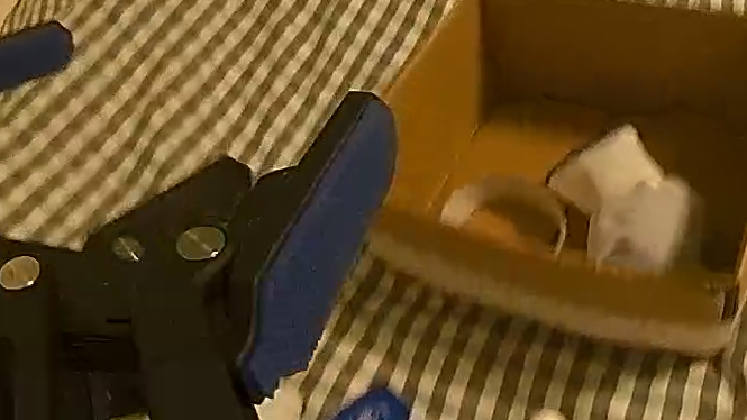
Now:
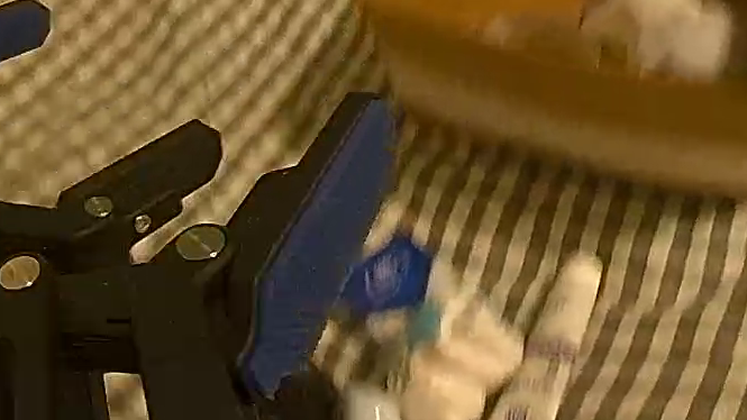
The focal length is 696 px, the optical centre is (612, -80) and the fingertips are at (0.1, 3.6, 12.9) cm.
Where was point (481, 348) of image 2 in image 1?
out of view
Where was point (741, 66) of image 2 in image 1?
[696, 247]
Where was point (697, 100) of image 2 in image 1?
[650, 290]
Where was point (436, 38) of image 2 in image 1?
[408, 216]
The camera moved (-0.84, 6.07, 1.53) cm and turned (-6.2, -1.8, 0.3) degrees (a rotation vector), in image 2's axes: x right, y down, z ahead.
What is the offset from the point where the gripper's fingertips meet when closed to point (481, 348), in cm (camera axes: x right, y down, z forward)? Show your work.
Same point in image 1: out of view, so can't triangulate
Depth ~ 23.2 cm
Right of the camera ~ -5.2 cm
Down from the camera ~ 16.8 cm
From the fingertips = (right, down, depth) - fingertips = (-5.2, 16.8, 23.2) - (0.1, 3.6, 12.9) = (-5.3, 13.2, 10.3) cm
Between the fingers? no
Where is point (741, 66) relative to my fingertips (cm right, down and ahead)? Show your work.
Same point in image 1: (696, 247)
Lens distortion: too large to triangulate
Depth ~ 36.0 cm
Right of the camera ~ 6.9 cm
Down from the camera ~ 7.8 cm
From the fingertips = (right, down, depth) - fingertips = (6.9, 7.8, 36.0) - (0.1, 3.6, 12.9) = (6.8, 4.2, 23.1) cm
Between the fingers? no
